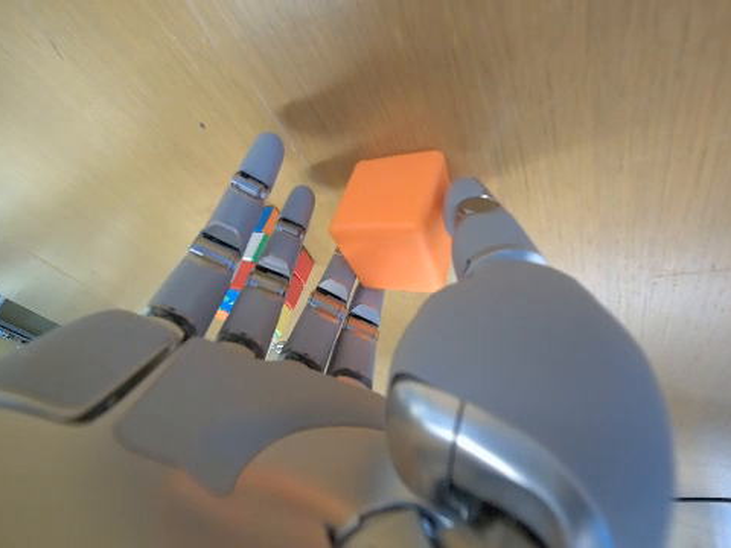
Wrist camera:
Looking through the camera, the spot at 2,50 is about 18.1 cm away.
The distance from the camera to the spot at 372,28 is 12.2 cm.
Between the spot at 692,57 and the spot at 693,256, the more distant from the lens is the spot at 693,256.
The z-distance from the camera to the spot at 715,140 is 11.9 cm.
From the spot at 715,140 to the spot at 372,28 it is 12.1 cm.
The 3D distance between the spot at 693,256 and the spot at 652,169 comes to 5.4 cm.
